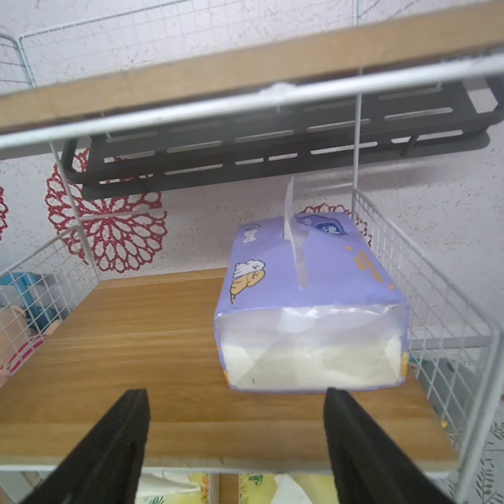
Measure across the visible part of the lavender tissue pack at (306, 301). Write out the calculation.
True size ≈ 9.7 cm
Edge pixels: (218, 302), (407, 300)
Apparent size = sqrt((407 - 218)^2 + (302 - 300)^2) = 189 px
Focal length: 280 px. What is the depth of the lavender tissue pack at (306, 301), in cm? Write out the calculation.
Distance = focal length * true size / apparent size = 280 * 9.7 / 189 = 14.4 cm
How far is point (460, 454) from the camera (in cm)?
12.9
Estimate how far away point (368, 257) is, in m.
0.17
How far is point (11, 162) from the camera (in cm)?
46.1
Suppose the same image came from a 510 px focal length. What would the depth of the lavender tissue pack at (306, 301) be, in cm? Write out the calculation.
Distance = focal length * true size / apparent size = 510 * 9.7 / 189 = 26.2 cm
